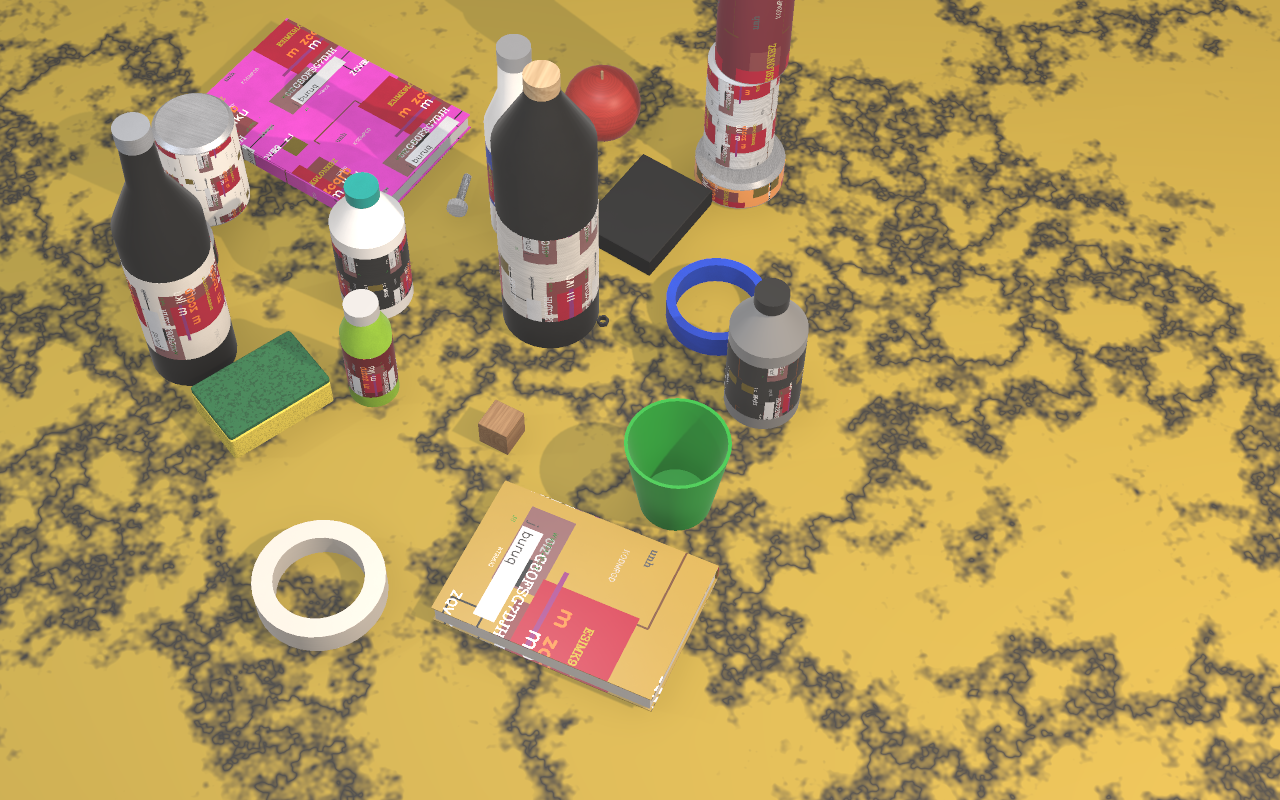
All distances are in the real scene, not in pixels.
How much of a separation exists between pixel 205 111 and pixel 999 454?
0.773 m

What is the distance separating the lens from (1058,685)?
1696mm

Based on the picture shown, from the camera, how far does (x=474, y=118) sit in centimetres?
203.2

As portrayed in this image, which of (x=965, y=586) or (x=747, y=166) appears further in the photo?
(x=747, y=166)

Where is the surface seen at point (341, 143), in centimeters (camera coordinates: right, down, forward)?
(-28.4, -24.4, 198.7)

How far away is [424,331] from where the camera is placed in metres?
1.888

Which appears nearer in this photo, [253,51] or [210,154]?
[210,154]

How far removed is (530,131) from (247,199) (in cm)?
40.6

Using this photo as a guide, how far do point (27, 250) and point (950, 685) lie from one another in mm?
931

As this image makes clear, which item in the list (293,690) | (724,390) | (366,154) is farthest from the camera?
(366,154)

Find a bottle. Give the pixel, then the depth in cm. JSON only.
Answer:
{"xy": [546, 212], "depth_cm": 172.0}

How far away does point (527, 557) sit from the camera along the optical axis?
173.4 cm

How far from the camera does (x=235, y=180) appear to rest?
1921 millimetres

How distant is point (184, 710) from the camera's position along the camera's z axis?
167.5cm

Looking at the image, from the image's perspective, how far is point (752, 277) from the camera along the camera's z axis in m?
1.896

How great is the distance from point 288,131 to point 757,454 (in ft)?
1.843

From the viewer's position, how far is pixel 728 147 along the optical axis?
75.79 inches

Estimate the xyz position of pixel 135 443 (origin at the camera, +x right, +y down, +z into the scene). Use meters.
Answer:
(-0.439, 0.038, 1.817)
